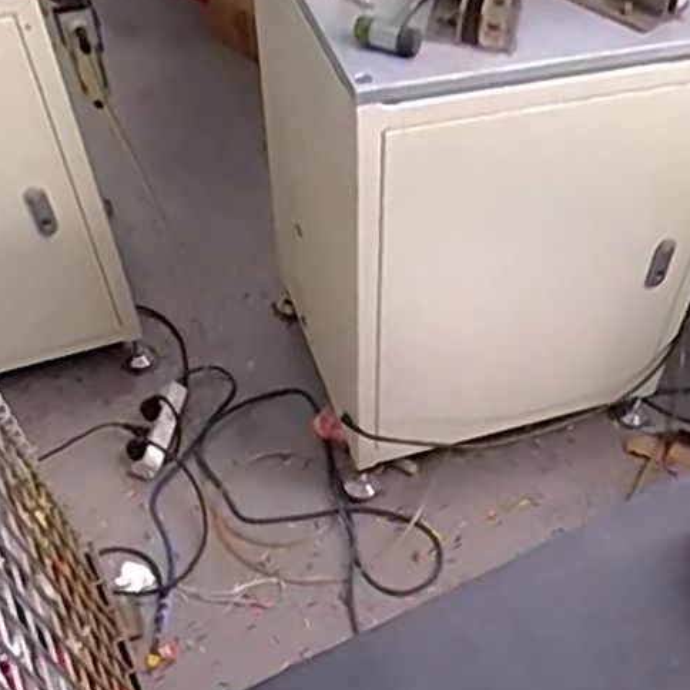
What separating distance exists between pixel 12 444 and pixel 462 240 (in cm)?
61.4

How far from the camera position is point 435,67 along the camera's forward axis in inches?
39.36

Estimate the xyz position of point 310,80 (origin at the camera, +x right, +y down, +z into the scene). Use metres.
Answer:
(-0.044, -0.355, 1.290)

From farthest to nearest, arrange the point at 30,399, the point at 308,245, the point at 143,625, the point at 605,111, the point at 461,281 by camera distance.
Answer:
the point at 30,399, the point at 308,245, the point at 143,625, the point at 461,281, the point at 605,111

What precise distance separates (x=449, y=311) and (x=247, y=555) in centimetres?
53.1

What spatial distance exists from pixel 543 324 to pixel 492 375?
111 mm

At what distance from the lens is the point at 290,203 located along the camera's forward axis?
149.5 cm

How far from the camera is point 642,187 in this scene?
3.881 feet

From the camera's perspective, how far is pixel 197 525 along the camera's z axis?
1.50m

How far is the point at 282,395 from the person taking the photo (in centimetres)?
164.7

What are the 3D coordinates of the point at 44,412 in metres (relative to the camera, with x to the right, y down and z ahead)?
(-0.542, 0.127, 1.699)

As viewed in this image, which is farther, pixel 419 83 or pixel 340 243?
pixel 340 243

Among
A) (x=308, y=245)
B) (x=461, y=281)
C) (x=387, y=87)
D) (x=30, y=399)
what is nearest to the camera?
(x=387, y=87)

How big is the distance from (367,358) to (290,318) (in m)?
0.54

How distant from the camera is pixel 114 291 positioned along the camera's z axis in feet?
5.11

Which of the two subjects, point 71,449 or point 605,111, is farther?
point 71,449

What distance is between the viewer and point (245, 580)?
141.8 centimetres

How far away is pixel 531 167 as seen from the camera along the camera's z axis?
3.706 ft

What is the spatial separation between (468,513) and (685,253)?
0.55m

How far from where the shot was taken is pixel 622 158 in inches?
45.17

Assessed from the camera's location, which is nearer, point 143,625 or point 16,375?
point 143,625

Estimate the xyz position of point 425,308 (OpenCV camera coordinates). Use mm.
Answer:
(111, -48, 1244)

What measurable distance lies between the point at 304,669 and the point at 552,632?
14.6 centimetres
